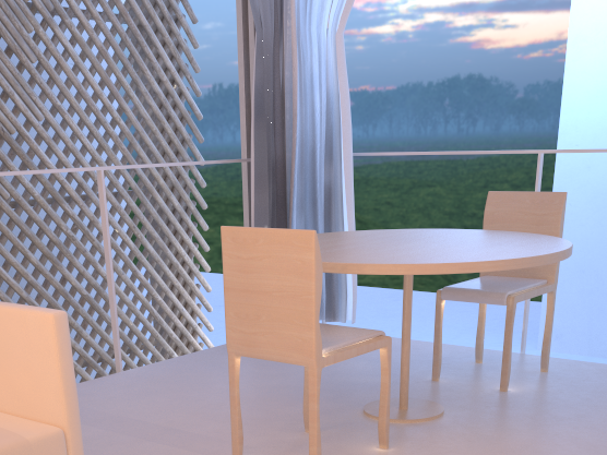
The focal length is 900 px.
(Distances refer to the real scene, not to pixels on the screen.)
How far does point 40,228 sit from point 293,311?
303 centimetres

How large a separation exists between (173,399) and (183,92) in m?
3.31

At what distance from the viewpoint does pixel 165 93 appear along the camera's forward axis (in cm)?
517

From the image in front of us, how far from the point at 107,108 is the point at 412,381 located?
2.92 metres

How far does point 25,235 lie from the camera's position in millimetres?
4204

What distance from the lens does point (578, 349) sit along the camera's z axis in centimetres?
866

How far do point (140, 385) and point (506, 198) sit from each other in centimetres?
97

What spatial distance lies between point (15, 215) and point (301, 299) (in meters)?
2.94

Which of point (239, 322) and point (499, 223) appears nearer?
point (239, 322)

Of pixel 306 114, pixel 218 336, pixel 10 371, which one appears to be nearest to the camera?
pixel 10 371

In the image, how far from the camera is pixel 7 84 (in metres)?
4.13

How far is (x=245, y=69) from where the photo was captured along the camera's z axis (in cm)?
275

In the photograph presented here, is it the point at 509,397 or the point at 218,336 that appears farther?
the point at 218,336

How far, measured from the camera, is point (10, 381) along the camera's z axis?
120 centimetres

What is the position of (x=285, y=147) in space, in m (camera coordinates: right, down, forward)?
(-0.05, -0.20, 2.68)

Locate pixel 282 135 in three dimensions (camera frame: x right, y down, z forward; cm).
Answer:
(-6, -22, 263)

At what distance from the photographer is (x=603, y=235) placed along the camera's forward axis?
28.0 feet

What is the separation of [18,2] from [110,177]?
83 centimetres

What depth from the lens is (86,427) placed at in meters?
1.83

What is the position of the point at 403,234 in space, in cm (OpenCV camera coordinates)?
(22, 2, 207)

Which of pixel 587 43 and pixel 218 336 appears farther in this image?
pixel 218 336

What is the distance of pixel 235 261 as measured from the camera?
1.55 metres

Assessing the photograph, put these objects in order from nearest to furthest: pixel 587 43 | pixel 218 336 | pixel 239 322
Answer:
1. pixel 239 322
2. pixel 587 43
3. pixel 218 336
